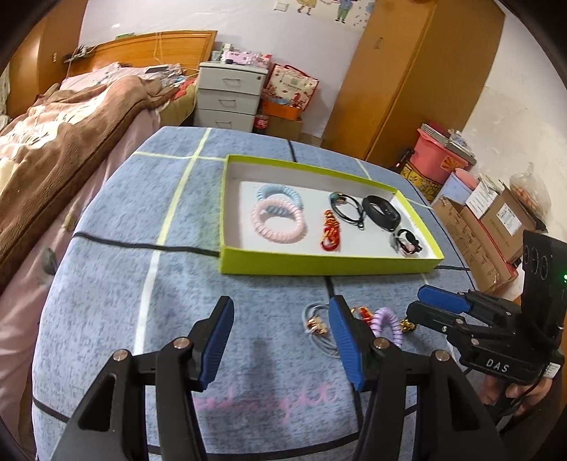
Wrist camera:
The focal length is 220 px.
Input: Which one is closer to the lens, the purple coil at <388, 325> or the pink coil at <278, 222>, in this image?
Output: purple coil
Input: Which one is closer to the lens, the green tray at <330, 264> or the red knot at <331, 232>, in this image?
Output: green tray
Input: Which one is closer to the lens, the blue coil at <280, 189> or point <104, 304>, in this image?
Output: point <104, 304>
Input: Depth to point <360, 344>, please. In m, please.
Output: 0.08
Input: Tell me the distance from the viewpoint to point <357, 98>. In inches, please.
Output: 44
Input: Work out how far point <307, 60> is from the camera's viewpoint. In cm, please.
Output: 122
